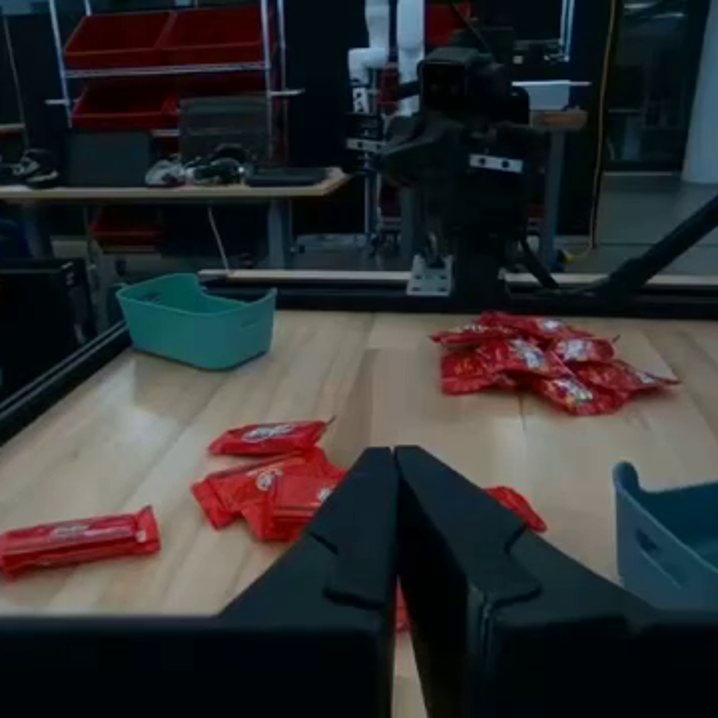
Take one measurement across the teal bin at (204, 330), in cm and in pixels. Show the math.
Physical span ≈ 16.0 cm
Opposite edges: (120, 306), (271, 335)
Apparent span = √((271 − 120)² + (335 − 306)²) = 154 px
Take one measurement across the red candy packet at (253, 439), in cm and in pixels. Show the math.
Physical span ≈ 7.8 cm
Opposite edges: (211, 443), (319, 435)
Apparent span = √((319 − 211)² + (443 − 435)²) = 108 px
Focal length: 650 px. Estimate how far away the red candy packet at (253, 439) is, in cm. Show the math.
Distance = focal length × physical span / apparent span = 650 × 7.8 / 108 = 46.9 cm
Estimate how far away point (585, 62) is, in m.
3.425
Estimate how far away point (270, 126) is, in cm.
294.3
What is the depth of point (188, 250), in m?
3.067
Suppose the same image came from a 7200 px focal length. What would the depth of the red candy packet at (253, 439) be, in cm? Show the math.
Distance = focal length × physical span / apparent span = 7200 × 7.8 / 108 = 520.0 cm
